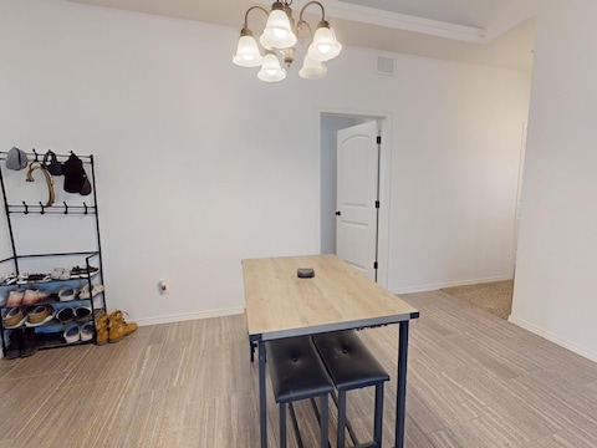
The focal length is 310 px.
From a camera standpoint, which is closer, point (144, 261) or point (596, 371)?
point (596, 371)

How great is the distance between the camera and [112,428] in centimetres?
174

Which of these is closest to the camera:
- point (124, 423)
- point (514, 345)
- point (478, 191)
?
point (124, 423)

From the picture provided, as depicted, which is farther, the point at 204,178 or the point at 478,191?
the point at 478,191

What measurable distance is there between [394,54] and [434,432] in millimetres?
3436

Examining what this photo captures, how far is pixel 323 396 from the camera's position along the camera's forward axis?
53.2 inches

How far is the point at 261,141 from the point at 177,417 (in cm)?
231

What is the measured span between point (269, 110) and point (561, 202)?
8.81 ft

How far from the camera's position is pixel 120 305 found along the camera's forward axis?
2925 mm

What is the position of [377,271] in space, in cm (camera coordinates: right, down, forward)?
(97, 58, 365)

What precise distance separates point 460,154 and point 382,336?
7.99 feet

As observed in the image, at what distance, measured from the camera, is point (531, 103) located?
2.61 m

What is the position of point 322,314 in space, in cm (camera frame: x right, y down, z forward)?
(11, 39, 132)

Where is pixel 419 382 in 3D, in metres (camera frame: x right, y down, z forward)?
(0.82, 1.06, 2.00)

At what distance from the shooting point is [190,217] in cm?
299

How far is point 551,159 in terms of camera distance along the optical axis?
2.44 metres

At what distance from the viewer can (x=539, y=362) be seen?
7.12ft

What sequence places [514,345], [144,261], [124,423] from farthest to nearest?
[144,261] > [514,345] > [124,423]

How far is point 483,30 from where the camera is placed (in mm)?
2996

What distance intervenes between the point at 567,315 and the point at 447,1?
292cm

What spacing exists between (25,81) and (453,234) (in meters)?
4.44

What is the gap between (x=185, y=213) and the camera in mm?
2972

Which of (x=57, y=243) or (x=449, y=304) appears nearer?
(x=57, y=243)
